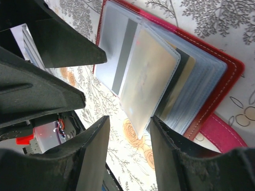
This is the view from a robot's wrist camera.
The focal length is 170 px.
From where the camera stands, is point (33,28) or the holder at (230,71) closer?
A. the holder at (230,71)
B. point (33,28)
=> A.
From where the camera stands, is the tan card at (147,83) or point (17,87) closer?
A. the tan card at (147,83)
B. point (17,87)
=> B.
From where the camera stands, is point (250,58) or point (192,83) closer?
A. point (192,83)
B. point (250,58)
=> B.
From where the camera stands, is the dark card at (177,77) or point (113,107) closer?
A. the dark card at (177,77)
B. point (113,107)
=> A.
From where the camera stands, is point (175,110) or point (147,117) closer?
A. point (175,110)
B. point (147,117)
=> A.
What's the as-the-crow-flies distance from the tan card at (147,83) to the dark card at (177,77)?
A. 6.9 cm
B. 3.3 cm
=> B.
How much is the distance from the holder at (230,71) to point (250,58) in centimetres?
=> 1.3 cm
